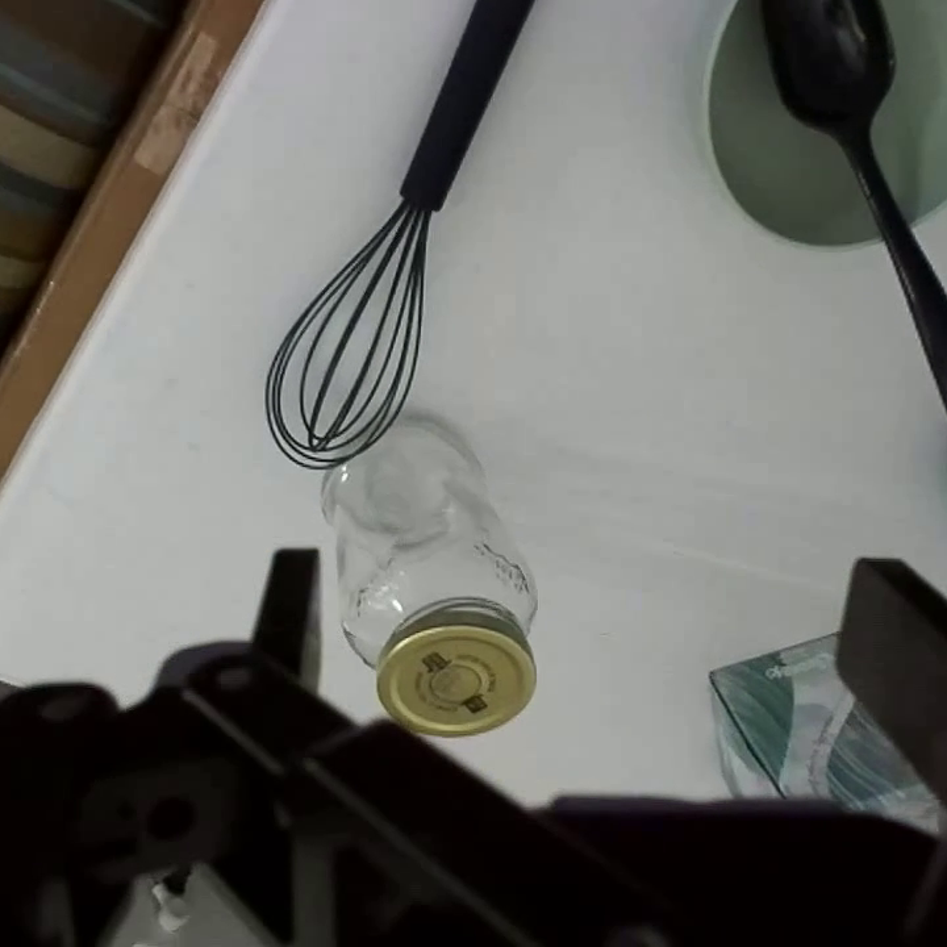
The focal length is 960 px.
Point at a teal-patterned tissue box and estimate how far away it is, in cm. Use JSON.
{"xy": [805, 747], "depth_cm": 59.2}
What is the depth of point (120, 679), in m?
0.594
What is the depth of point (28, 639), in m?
0.570
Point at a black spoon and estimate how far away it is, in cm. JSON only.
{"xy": [851, 83], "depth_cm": 43.2}
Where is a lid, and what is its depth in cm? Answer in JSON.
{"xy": [454, 668], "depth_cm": 38.7}
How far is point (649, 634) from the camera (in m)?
0.639
